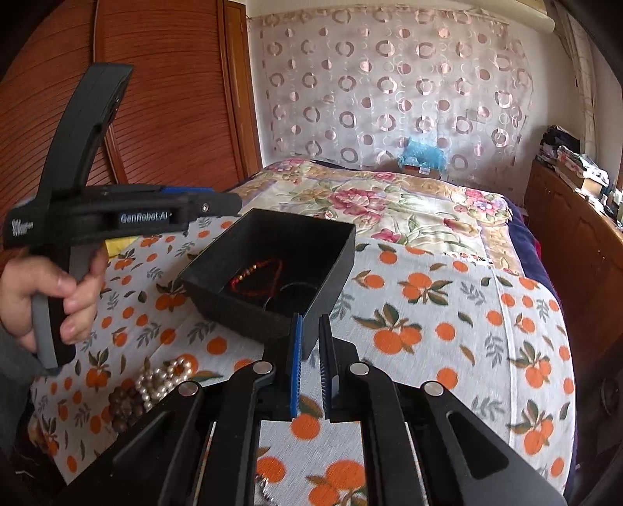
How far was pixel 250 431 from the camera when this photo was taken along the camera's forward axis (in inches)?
2.07

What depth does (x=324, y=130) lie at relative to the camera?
184.7 cm

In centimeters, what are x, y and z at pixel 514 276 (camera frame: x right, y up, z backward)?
(26.9, -1.9, -22.9)

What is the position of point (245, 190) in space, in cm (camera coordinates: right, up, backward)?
(-31.0, 34.2, -108.4)

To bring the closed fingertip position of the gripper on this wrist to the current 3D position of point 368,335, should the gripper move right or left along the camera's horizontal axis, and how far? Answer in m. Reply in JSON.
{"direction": "right", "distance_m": 0.050}

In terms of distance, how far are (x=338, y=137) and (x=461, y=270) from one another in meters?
1.92

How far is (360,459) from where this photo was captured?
0.12 meters

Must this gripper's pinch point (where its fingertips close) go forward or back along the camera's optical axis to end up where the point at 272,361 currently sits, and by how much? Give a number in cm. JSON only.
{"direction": "back", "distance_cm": 4.4}

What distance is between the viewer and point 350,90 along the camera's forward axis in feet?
5.02

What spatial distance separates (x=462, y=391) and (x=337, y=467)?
0.12 metres

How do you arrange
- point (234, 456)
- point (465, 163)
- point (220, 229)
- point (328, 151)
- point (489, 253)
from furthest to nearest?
point (328, 151) → point (465, 163) → point (489, 253) → point (220, 229) → point (234, 456)

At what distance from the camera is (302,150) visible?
6.698ft

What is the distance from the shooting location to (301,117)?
72.37 inches

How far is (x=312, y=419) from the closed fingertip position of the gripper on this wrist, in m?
0.08

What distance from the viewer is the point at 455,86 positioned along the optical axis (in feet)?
3.83

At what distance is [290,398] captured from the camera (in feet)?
0.23

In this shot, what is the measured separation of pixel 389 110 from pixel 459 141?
23.78 inches

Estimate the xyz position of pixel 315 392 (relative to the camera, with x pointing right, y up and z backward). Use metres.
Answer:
(0.004, -0.100, -0.167)

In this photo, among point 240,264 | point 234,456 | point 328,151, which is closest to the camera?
point 234,456

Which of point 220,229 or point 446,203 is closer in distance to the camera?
point 220,229

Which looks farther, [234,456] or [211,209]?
[211,209]

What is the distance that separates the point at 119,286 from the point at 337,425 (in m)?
0.34

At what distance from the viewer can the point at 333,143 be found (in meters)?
1.90

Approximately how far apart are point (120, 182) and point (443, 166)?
2.00 meters

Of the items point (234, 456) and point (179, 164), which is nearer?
point (234, 456)

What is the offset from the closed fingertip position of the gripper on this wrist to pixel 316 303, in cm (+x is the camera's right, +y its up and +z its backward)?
(0.4, 0.8, -4.2)

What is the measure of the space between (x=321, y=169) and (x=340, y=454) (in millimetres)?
1381
